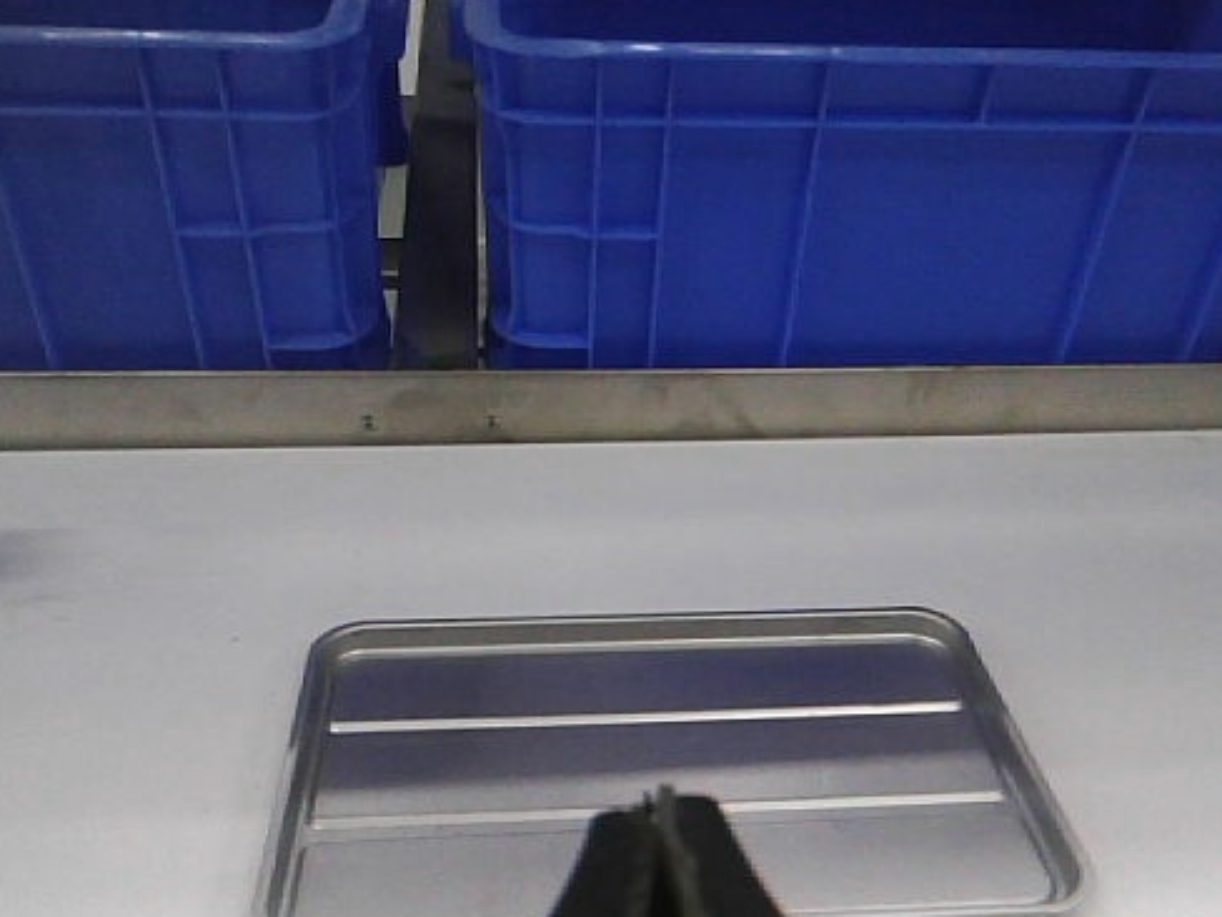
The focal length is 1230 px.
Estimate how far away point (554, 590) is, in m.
0.490
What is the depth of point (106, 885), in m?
0.356
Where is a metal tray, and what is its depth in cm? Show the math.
Position in the image: (456, 752)
Edges: (284, 793), (1030, 764)
Size in the image = sqrt((1030 - 284)^2 + (793 - 764)^2) = 747 px
True size ≈ 23.8 cm
Distance = focal length * true size / size in the image = 1230 * 23.8 / 747 = 39.2 cm
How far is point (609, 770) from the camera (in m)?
0.399
